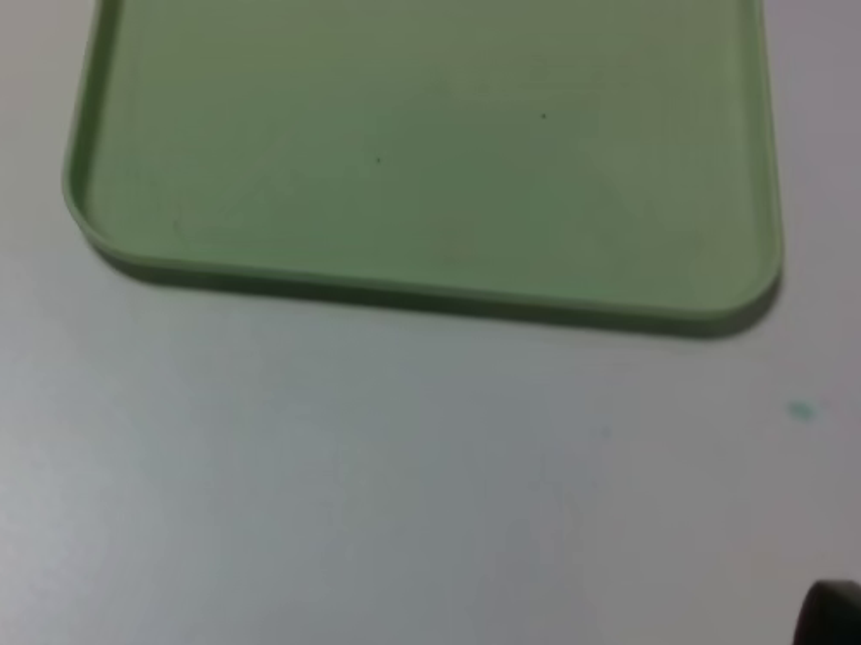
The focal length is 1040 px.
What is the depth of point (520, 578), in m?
0.345
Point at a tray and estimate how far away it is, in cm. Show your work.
Location: (428, 292)
Opposite edges: (68, 166), (777, 166)
Size in the image = 777 - 68 = 709 px
True size ≈ 26.5 cm
Depth = focal length * true size / size in the image = 1040 * 26.5 / 709 = 38.9 cm
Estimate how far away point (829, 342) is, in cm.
38.3
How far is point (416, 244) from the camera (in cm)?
38.4
